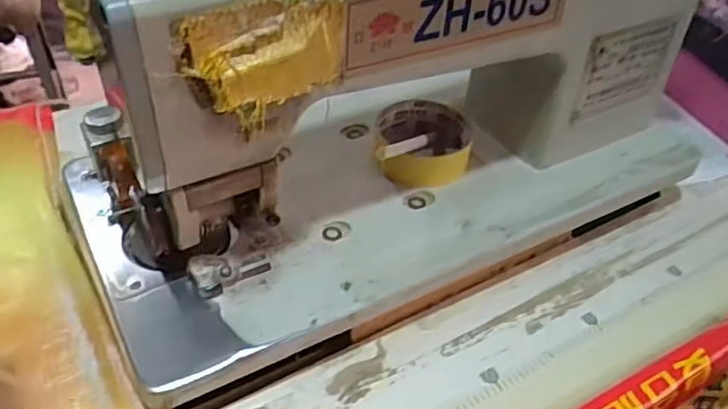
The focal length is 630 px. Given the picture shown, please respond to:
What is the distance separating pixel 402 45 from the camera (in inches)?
14.85

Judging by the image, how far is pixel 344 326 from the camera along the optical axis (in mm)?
417

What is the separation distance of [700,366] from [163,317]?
383mm

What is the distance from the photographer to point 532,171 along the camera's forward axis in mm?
530

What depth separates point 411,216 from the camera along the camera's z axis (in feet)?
1.56

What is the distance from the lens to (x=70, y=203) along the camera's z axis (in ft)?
1.60

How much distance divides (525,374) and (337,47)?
10.45 inches

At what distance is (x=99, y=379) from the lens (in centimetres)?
38.5

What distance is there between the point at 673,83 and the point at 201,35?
2.069 ft

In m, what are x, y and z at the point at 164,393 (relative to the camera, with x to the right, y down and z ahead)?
(-0.117, 0.111, 0.371)

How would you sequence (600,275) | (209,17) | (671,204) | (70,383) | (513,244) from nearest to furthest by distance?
1. (209,17)
2. (70,383)
3. (513,244)
4. (600,275)
5. (671,204)

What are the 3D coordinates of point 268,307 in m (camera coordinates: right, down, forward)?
(-0.062, 0.067, 0.411)

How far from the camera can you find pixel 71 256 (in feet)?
1.49

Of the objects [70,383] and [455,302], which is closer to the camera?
[70,383]

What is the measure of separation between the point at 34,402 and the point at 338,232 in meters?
0.22

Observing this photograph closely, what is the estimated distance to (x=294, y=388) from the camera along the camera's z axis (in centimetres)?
42.7

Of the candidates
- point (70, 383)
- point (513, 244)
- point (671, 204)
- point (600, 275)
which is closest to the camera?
point (70, 383)

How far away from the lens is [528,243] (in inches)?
19.17

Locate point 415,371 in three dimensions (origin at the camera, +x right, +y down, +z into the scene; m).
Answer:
(0.036, 0.117, 0.441)

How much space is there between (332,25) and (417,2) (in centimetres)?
5.6

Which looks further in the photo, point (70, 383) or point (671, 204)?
point (671, 204)

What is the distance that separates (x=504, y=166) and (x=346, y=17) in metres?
0.24

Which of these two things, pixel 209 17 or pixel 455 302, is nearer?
pixel 209 17
